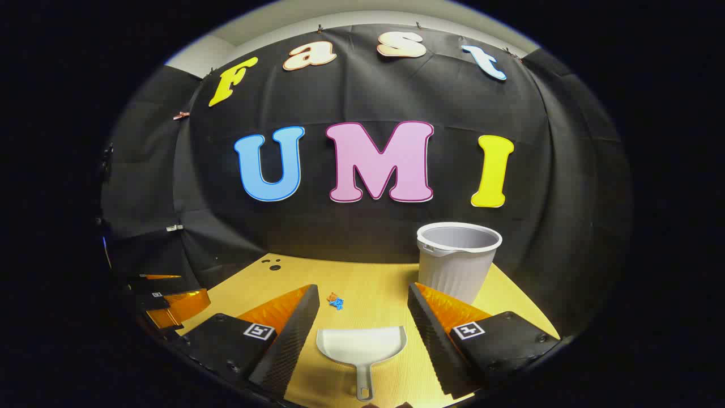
How far from the camera would you say the spot at 404,144 is (m)?
0.607
Is the distance from the camera to the spot at 372,316 greater than the distance to the white plastic dustpan near 362,345?
Yes
What distance separates the spot at 452,142 from the camera (m)?
0.594
The spot at 409,257 closer than the spot at 400,134?
No
What's the distance from my viewpoint to the spot at 290,102 (m)?
0.569
Estimate depth: the spot at 479,262. Give it in m.
0.333
How far off is the spot at 372,316 from the white plastic dustpan near 362,345 (m)?
0.122
